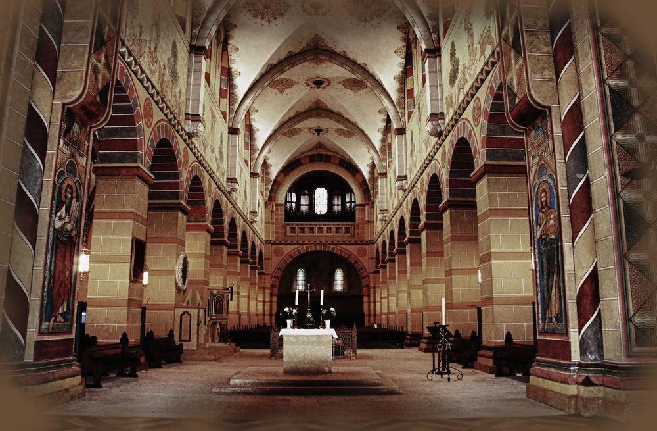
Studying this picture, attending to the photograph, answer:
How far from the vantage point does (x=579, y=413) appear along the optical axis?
16.4 ft

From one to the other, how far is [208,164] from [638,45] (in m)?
11.0

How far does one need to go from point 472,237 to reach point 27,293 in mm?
8674

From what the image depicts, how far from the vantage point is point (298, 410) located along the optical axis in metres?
5.36

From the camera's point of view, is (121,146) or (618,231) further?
(121,146)

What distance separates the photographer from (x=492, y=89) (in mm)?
8617

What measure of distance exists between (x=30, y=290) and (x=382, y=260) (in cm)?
1950

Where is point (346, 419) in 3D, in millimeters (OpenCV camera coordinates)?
(170, 1911, 4945)

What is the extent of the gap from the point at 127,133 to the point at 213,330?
6224mm

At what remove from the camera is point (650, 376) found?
4.63 m

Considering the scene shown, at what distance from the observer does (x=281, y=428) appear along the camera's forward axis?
4527mm

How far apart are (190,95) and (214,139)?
290 cm

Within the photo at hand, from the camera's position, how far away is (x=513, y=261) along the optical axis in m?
8.88

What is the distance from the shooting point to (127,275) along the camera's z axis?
8.78 m

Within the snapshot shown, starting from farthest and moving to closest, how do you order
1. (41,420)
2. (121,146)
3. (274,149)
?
(274,149)
(121,146)
(41,420)

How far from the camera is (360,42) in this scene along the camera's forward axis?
16391 millimetres

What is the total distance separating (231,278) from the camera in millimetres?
18875

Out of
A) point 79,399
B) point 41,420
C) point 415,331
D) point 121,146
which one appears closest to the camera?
point 41,420

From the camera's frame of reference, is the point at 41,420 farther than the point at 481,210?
No

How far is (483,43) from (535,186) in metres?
4.07

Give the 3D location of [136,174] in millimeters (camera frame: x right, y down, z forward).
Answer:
(-3276, -694, 8984)

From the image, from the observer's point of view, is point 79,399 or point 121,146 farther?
point 121,146

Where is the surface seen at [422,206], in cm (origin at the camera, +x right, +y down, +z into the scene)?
(254, -23, 1420)
